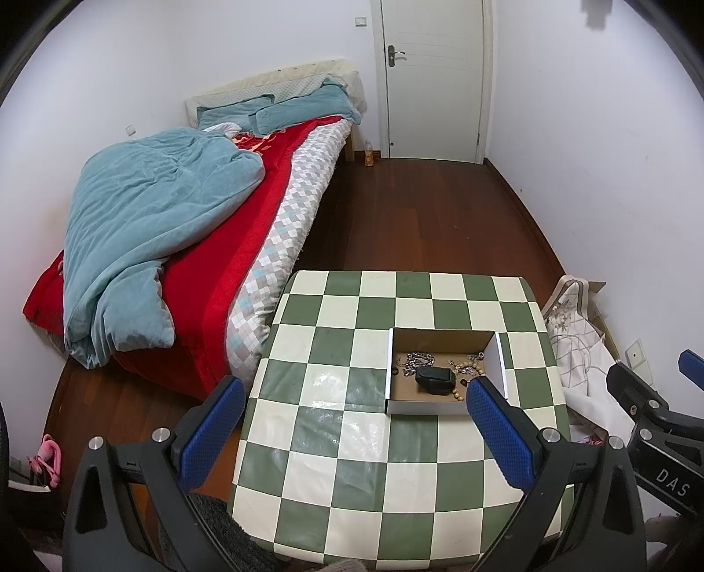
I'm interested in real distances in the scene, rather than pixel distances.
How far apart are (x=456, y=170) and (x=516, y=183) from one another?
59.2 cm

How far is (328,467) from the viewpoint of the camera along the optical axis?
348 millimetres

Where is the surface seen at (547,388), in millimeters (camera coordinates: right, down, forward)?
(357, 167, 384)

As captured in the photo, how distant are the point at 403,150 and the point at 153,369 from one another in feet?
7.676

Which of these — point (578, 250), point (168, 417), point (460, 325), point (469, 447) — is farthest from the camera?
point (578, 250)

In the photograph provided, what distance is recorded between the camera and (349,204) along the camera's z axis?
1647 mm

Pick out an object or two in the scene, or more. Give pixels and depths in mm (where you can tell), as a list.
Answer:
- open white cardboard box (500, 362): 366 mm
- white door (434, 79): 1537 mm
- wooden bead bracelet (473, 372)
- bed (185, 229): 601 mm
- silver chain (418, 360)
- green-and-white checkered table (335, 440): 376 mm

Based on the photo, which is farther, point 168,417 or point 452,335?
point 168,417

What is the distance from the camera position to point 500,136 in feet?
5.272

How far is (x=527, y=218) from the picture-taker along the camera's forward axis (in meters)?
1.404

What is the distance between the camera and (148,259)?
51.1 centimetres

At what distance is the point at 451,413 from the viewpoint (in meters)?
0.378

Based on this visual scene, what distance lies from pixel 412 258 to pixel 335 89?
1446 millimetres

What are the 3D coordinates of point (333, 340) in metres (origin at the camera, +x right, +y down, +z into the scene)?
(-0.037, 0.078, 0.497)

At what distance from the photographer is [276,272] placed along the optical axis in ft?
2.113

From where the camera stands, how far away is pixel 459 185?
1.776m

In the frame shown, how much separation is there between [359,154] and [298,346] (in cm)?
214.2

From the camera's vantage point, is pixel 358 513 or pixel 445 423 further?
pixel 445 423
